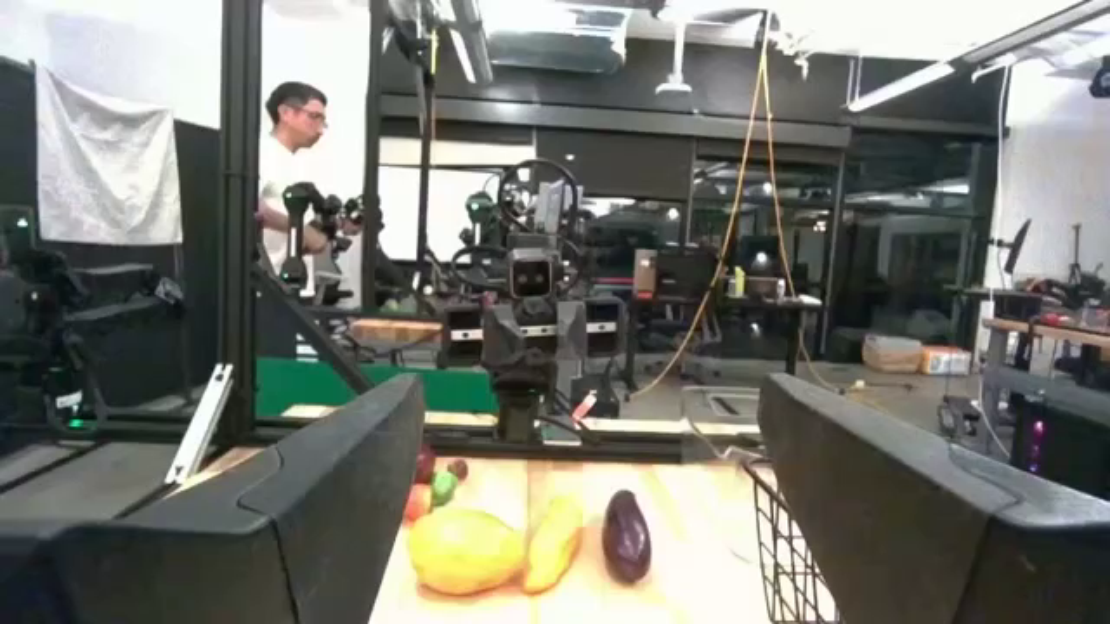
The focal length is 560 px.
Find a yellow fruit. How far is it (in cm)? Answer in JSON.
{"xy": [463, 545], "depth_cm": 43.7}
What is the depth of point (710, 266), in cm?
432.7
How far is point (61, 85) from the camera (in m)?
2.903
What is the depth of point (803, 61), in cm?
453.4
